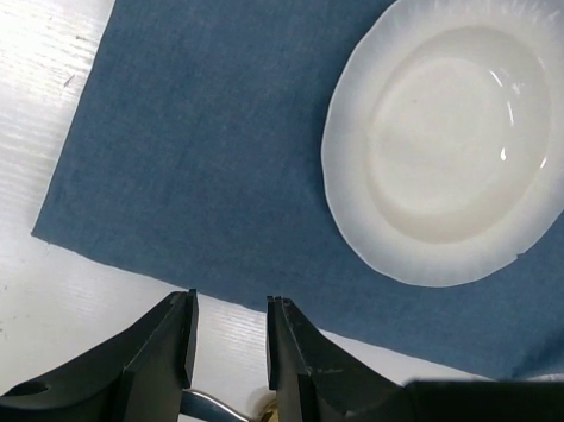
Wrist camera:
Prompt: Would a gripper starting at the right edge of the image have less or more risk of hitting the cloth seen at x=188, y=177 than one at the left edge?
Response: Less.

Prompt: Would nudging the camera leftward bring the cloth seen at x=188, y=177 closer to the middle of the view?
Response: Yes.

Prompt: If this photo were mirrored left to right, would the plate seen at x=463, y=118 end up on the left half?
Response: Yes.

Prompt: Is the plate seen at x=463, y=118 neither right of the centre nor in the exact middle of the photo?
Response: No.

